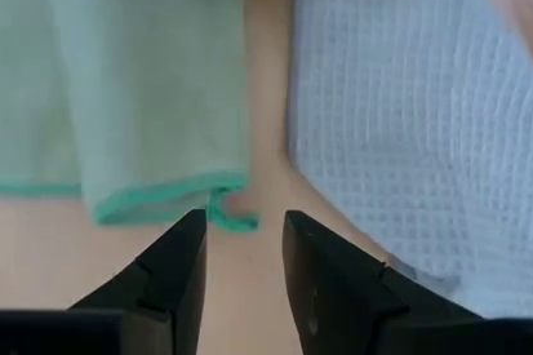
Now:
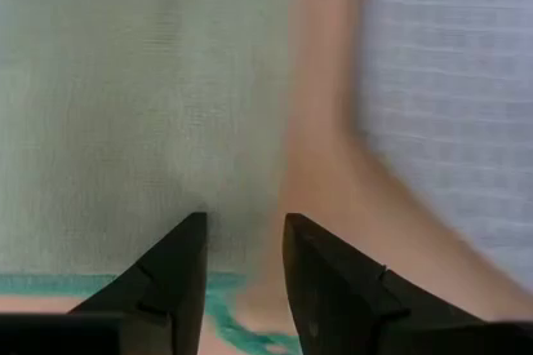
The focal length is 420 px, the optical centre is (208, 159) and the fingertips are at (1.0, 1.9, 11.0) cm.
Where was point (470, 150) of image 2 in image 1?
[355, 171]
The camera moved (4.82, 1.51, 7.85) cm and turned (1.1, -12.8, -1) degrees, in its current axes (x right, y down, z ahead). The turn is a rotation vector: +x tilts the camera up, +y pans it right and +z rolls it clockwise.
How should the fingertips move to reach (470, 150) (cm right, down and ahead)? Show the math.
In image 1: (355, 171)
Lens distortion: small
Corrected for the turn = (355, 171) rotated by (-1.1, 12.8, 1) degrees = (471, 185)
Shift in y = 185 - 150 = 35 px
Pixels from centre = 185 - 159 = 26 px
Depth = (focal length * move down - pixels from centre * move ahead) / shift = (420 * 1.51 - 26 * 7.85) / 35 = (634.2 - 204.1) / 35 = 430.1 / 35 = 12.3 cm
Right of the camera = (x - centre x) * depth / focal length = (470 - 208) * 12.3 / 420 = 7.7 cm
Down from the camera = (y - centre y) * depth / focal length = (150 - 159) * 12.3 / 420 = -0.3 cm
From the fingertips = (right, down, depth) - fingertips = (7.7, -0.3, 12.3) - (1.0, 1.9, 11.0) = (6.7, -2.2, 1.3) cm
Would the fingertips close on that exact spot? no
